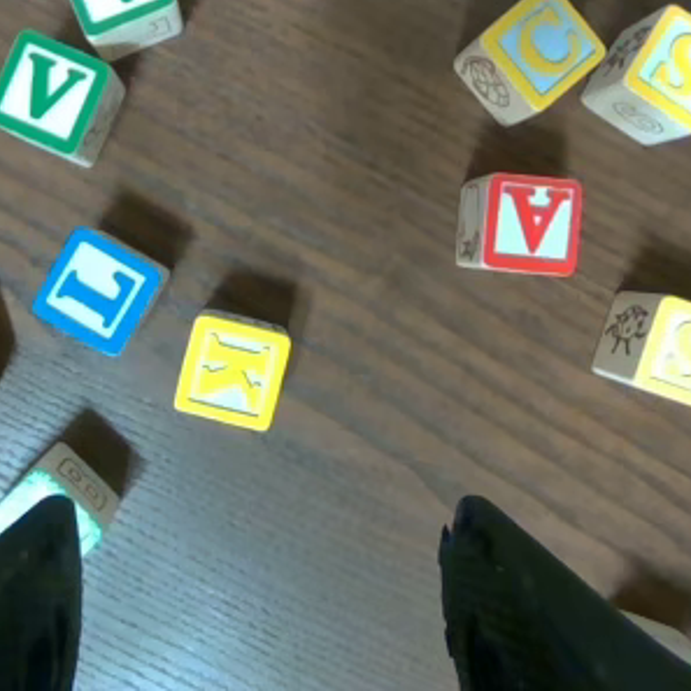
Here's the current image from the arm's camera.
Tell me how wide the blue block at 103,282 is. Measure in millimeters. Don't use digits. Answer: thirty millimetres
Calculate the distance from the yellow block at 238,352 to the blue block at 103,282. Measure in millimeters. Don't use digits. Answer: forty-six millimetres
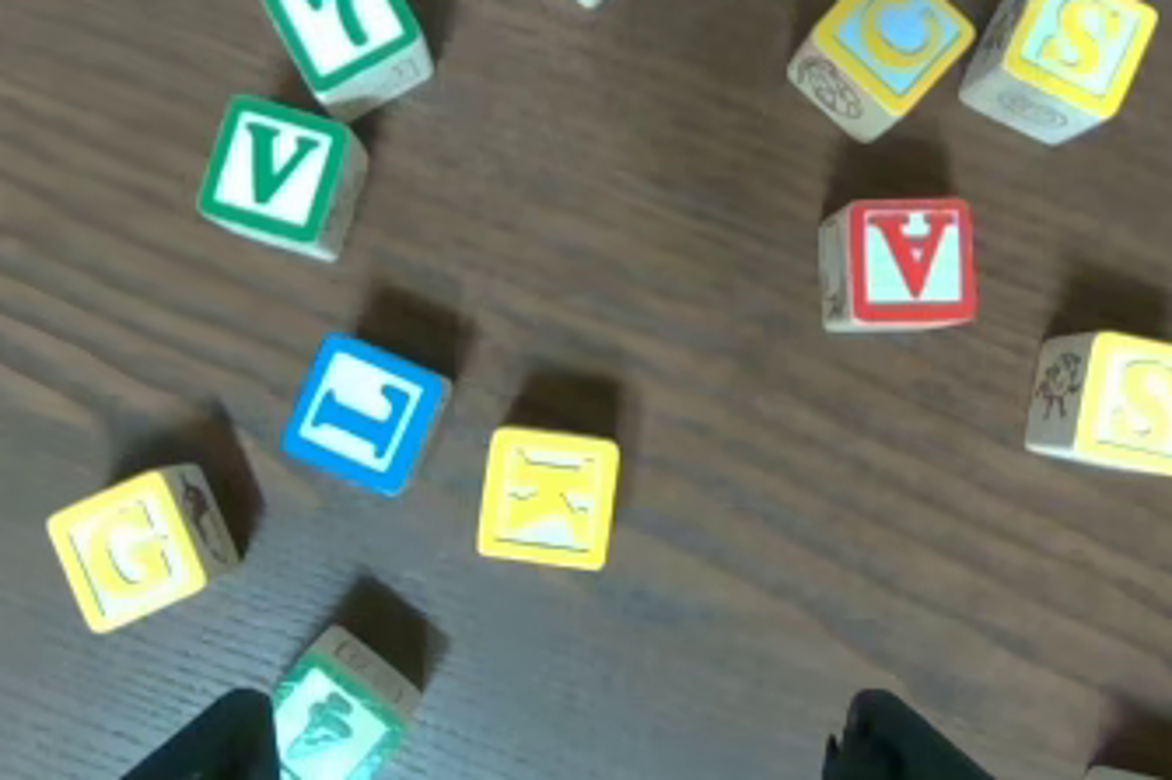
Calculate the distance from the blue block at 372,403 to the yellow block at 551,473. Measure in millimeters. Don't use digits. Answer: forty-five millimetres
